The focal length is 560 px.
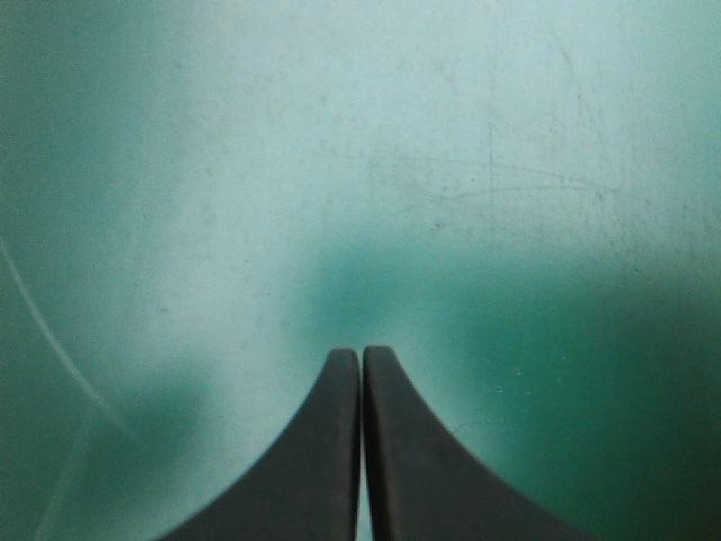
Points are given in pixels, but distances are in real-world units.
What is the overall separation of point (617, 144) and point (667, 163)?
4.2cm

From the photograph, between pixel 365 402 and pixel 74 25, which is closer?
pixel 365 402

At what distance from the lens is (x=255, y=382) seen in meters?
0.211

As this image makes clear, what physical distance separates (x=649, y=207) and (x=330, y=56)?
0.207 m

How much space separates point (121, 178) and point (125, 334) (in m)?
0.057

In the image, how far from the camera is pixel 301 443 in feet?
0.263

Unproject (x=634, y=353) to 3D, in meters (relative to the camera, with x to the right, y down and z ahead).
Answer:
(0.148, 0.059, 0.299)

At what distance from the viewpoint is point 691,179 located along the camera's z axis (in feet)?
1.150

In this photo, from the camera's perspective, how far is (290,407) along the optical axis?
0.703 ft

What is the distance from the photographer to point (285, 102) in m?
0.241

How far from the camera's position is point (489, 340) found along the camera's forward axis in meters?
0.261

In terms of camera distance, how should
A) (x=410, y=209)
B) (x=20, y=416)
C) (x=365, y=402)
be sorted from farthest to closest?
(x=410, y=209)
(x=20, y=416)
(x=365, y=402)

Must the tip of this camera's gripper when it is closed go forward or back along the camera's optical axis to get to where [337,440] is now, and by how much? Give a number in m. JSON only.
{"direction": "back", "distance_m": 0.039}

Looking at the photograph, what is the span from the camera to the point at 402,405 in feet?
0.298

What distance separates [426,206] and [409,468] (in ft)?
0.641

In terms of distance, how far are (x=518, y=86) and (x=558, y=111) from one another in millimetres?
28

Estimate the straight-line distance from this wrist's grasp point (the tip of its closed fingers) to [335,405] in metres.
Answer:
0.030

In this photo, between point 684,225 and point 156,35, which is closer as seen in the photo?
point 156,35

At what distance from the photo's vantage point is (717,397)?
0.321 m

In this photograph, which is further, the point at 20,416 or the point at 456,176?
the point at 456,176

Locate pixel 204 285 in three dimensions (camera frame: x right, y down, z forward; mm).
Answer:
(-57, 16, 210)

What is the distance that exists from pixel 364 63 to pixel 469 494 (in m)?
0.227

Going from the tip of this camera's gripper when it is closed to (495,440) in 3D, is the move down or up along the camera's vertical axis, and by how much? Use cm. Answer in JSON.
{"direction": "down", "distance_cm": 5.7}

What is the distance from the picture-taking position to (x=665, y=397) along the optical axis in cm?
30.3

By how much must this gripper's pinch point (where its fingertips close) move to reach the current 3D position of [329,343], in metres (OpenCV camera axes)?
(-0.012, 0.009, 0.107)

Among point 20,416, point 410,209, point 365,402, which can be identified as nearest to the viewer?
point 365,402

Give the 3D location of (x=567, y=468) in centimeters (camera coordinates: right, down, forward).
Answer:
(9.9, 10.6, 26.5)
